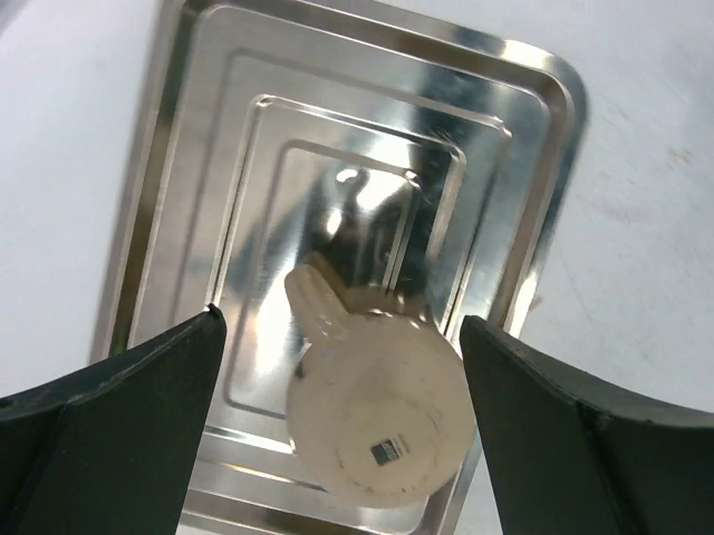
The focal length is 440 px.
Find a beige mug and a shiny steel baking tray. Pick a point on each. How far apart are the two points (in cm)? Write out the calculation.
Beige mug: at (383, 426), depth ≈ 20.1 cm
Shiny steel baking tray: at (395, 144), depth ≈ 26.8 cm
Offset across the image ≈ 14.9 cm
Depth offset = 26.8 - 20.1 = 6.7 cm
Distance = sqrt(offset across the image^2 + depth offset^2) = sqrt(14.9^2 + 6.7^2) = 16.3 cm
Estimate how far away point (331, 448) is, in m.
0.204
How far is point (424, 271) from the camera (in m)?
0.279
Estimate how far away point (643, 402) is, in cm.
7.6
